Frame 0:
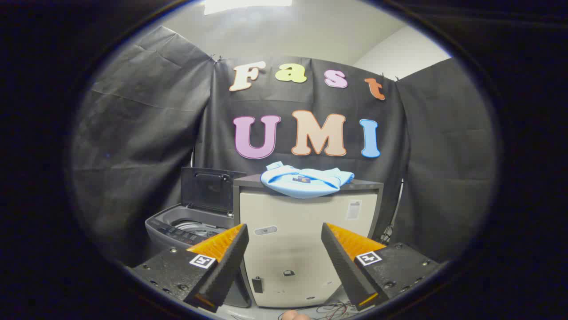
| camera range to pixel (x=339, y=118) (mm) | 834 |
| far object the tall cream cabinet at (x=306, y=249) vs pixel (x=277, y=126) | pixel (x=277, y=126) |
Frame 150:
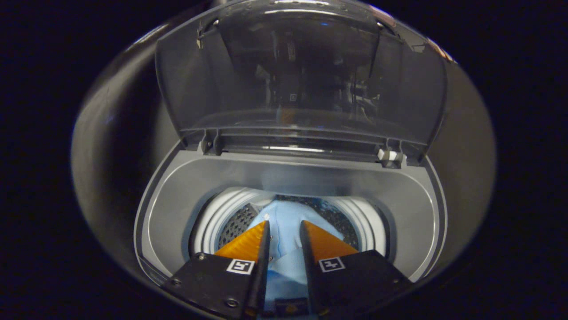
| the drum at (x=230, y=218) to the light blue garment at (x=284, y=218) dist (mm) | 79 |
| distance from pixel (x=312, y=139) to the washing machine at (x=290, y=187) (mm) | 71 |
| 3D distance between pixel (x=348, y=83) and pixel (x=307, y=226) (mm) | 161 |
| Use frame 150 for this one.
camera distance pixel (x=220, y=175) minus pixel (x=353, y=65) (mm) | 83 |
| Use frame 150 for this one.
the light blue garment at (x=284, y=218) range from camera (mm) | 160 |
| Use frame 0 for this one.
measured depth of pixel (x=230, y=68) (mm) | 839 |
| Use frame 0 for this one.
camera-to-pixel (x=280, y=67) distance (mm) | 850 |
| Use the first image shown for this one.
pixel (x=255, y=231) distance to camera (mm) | 302 |
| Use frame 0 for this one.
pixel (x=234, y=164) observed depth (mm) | 894 |
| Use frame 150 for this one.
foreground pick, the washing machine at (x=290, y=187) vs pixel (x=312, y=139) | pixel (x=312, y=139) |
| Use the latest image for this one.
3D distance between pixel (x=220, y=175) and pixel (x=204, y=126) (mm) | 75 |
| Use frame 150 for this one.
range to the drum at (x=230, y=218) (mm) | 179 |
